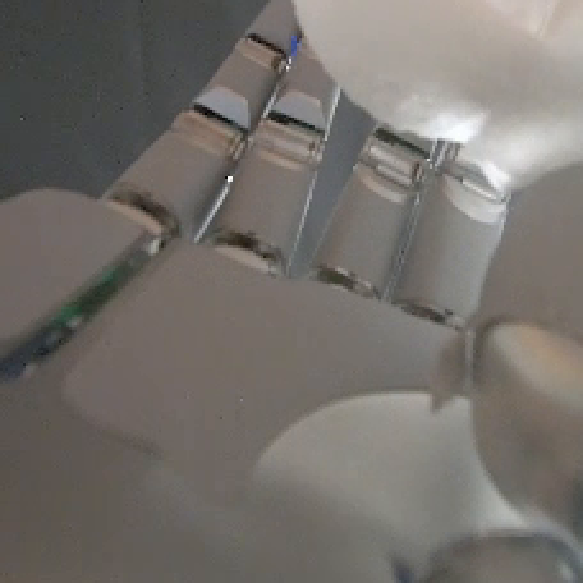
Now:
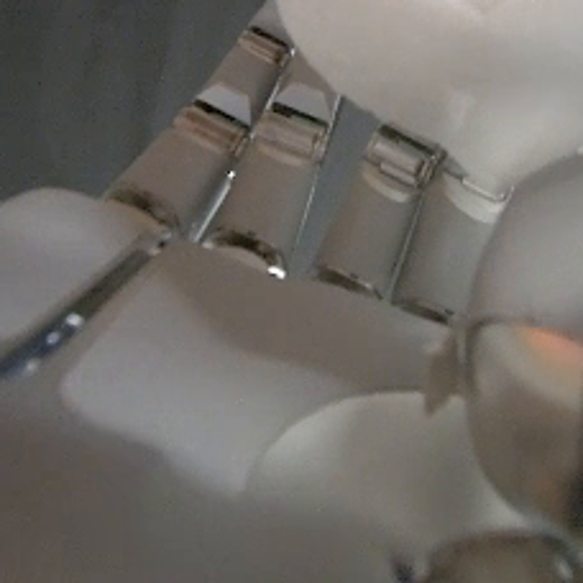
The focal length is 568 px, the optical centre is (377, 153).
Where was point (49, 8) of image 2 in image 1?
out of view
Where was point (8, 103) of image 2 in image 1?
out of view
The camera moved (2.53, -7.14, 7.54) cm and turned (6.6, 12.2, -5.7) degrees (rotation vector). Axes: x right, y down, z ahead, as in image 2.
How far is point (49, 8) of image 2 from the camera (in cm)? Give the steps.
Same point in image 1: out of view, so can't triangulate
Depth by eye ~ 49.2 cm
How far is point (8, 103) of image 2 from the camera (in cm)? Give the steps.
Same point in image 1: out of view, so can't triangulate
Depth by eye ~ 52.0 cm
